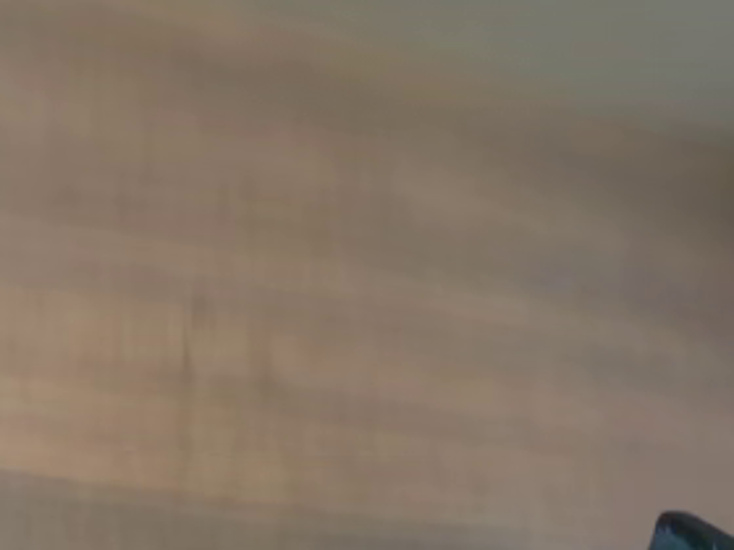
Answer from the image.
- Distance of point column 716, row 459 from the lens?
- The camera is 457 millimetres from point column 716, row 459.
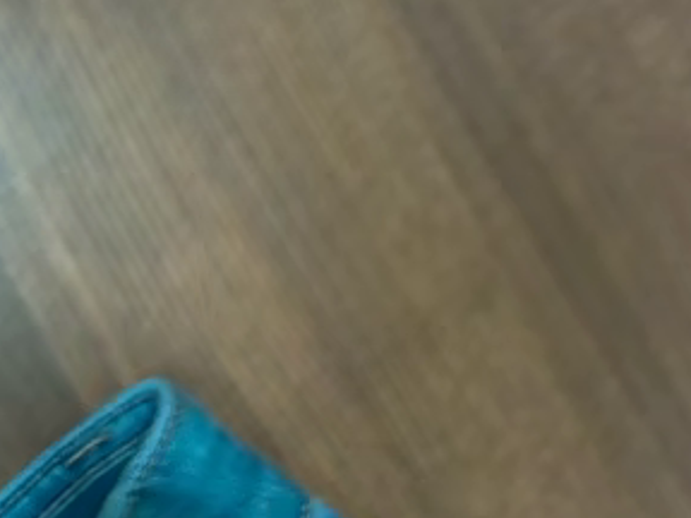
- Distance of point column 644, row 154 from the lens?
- The camera is 224 millimetres from point column 644, row 154.
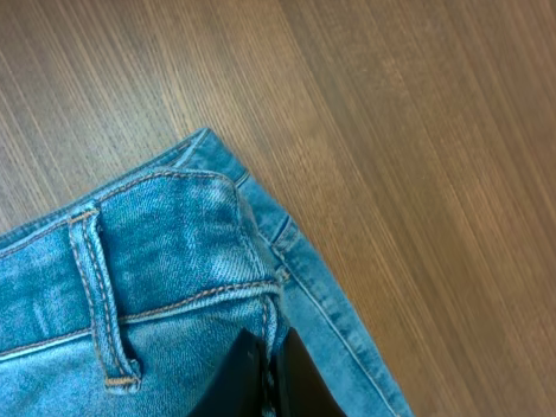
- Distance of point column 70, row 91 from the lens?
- The camera is 234 millimetres from point column 70, row 91.
